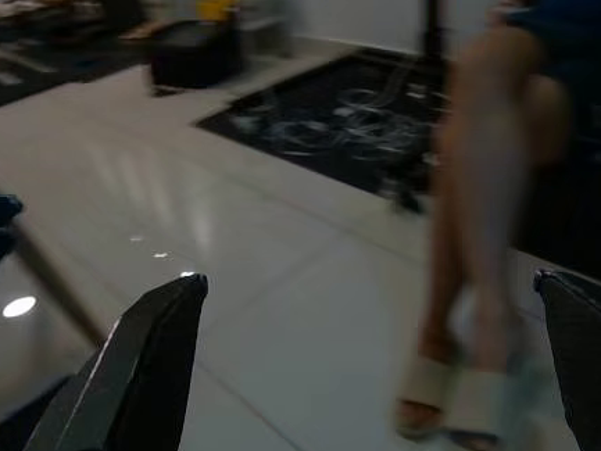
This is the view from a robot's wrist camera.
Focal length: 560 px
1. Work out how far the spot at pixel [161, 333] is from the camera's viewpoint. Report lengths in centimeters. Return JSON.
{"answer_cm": 8.8}
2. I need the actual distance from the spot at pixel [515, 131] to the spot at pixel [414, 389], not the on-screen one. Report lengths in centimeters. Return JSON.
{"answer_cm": 48.3}
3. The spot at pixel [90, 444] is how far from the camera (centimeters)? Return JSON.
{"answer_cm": 6.7}
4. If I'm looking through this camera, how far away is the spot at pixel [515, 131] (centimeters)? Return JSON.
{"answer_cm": 83.9}
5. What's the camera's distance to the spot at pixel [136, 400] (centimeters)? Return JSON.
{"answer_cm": 7.7}
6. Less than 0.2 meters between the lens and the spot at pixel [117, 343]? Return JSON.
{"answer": true}
